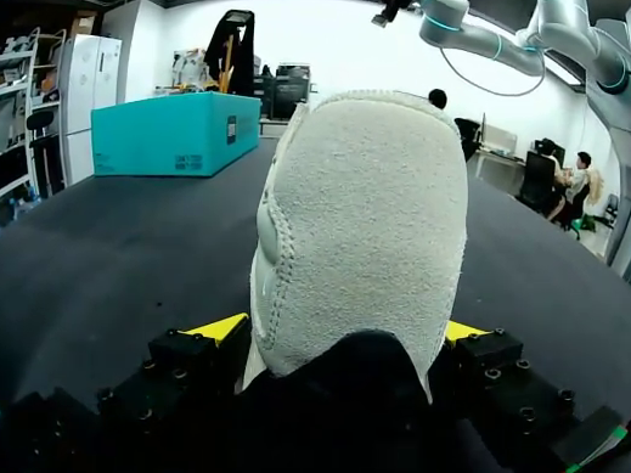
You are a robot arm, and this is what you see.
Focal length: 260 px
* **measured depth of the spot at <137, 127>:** 34.2 cm
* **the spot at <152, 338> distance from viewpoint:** 11.9 cm
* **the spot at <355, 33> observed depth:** 234.3 cm
